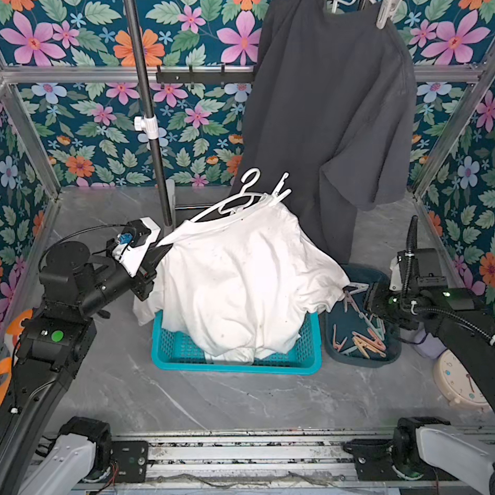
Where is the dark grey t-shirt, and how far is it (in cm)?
(329, 119), 71.0 cm
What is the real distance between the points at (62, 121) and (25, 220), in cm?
30.8
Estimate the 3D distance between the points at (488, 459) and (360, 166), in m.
0.459
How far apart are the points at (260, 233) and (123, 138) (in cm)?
54.0
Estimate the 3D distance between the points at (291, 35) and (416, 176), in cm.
73.5
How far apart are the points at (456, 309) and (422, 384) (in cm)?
38.6
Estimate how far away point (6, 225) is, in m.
1.027
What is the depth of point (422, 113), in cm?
105.4
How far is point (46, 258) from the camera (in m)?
0.513
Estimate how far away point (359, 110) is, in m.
0.665
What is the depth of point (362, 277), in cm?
100.6
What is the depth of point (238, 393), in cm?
83.8
